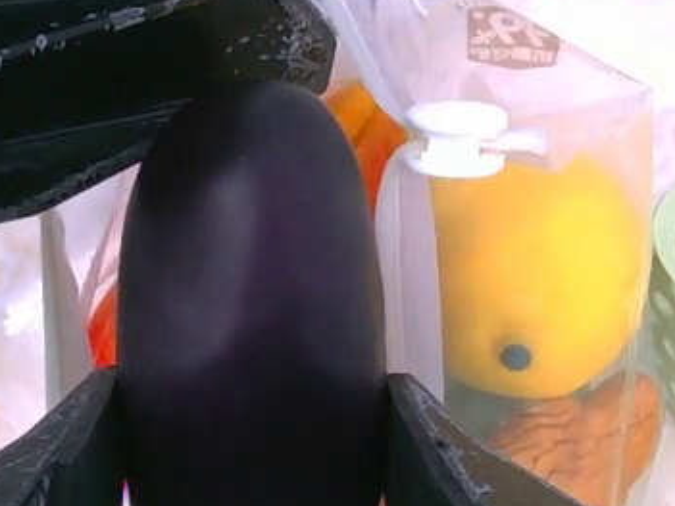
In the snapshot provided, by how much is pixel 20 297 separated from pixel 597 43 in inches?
10.33

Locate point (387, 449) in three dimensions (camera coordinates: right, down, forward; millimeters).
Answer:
(8, 31, 132)

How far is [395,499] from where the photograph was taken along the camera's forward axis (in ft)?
0.412

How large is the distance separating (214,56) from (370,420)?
0.211ft

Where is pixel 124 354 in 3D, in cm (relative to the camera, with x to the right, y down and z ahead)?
(-3.2, 1.5, 12.4)

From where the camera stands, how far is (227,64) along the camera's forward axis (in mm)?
141

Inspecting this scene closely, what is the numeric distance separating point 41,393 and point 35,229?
6.8 centimetres

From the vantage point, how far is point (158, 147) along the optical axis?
4.93 inches

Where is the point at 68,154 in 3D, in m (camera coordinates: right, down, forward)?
(-0.041, -0.015, 0.125)

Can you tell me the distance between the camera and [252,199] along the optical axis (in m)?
0.117

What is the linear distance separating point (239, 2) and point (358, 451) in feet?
0.242

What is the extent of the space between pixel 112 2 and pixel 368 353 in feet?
0.209

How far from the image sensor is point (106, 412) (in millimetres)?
117

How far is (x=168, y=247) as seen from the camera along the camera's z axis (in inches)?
4.62

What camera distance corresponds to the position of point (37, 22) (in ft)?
0.367

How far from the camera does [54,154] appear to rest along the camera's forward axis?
0.404ft

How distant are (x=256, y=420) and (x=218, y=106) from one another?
4.6 cm

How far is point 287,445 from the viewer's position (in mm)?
118
